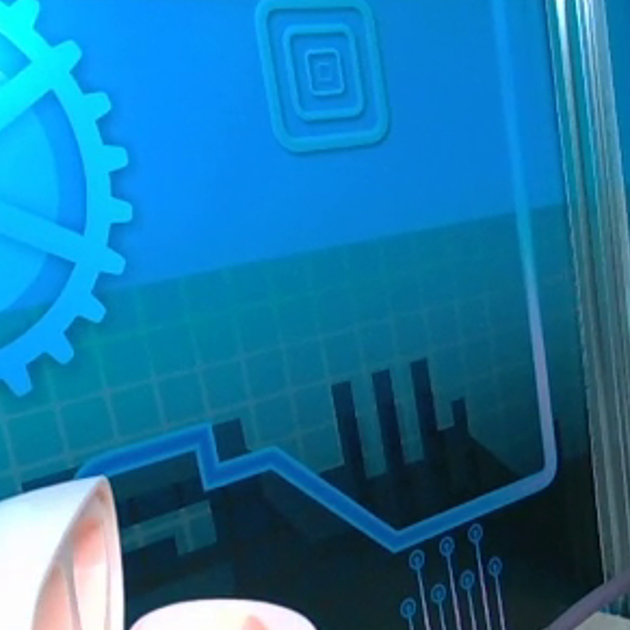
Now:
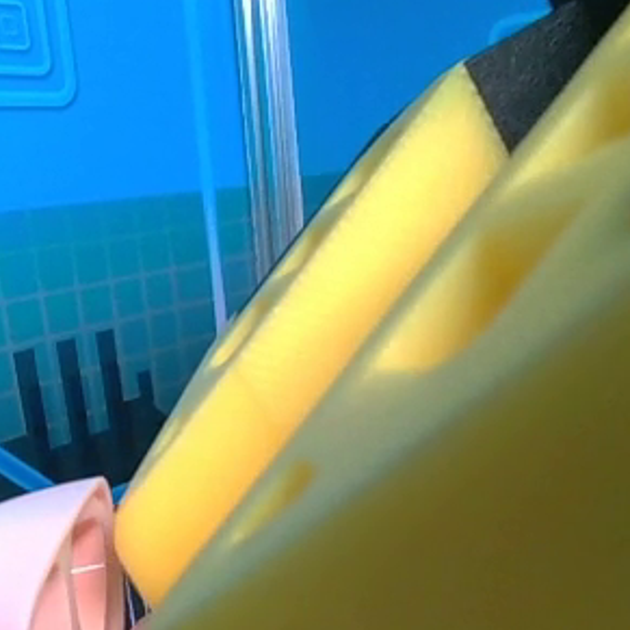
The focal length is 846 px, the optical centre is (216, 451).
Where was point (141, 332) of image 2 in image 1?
[455, 360]
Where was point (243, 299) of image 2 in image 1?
[560, 322]
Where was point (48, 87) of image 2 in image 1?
[362, 126]
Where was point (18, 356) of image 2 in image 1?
[335, 387]
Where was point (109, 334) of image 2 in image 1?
[423, 363]
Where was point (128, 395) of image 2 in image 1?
[442, 424]
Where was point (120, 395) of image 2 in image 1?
[434, 424]
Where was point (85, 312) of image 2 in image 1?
[399, 342]
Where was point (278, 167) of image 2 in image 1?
[598, 179]
